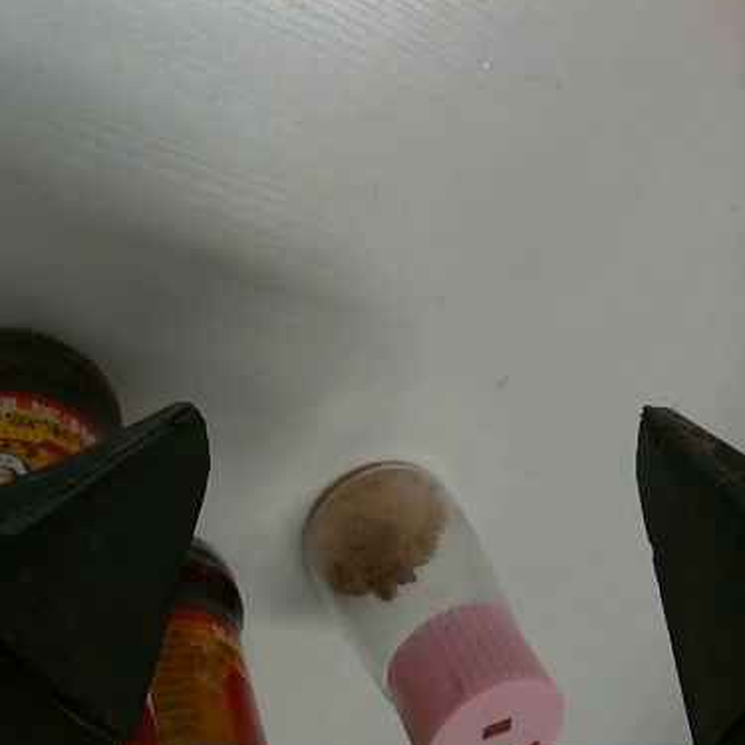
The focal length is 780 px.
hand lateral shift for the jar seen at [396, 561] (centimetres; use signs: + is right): -1.2
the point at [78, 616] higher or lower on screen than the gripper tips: lower
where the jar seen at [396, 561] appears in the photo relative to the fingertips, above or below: below
